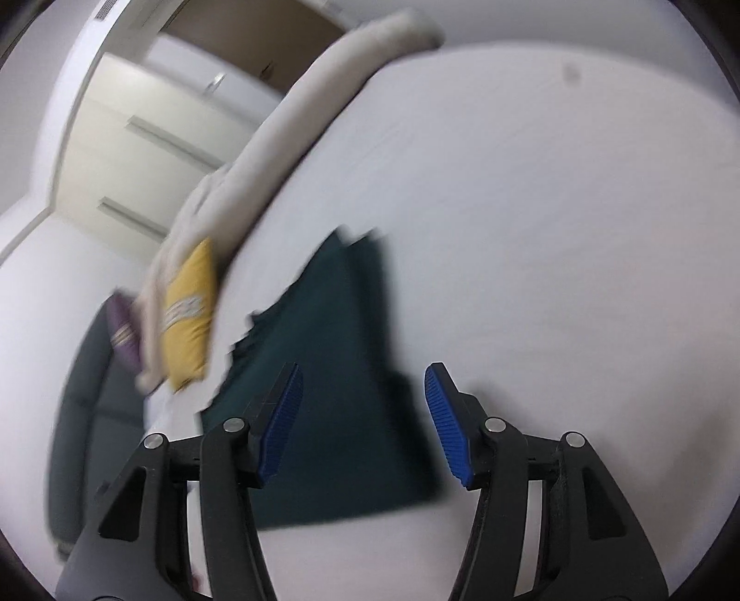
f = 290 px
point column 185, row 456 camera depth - 64 millimetres
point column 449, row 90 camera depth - 239 millimetres
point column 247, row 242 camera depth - 722 millimetres
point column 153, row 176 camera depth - 1797 millimetres
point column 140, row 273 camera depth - 2216 millimetres
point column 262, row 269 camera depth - 505 millimetres
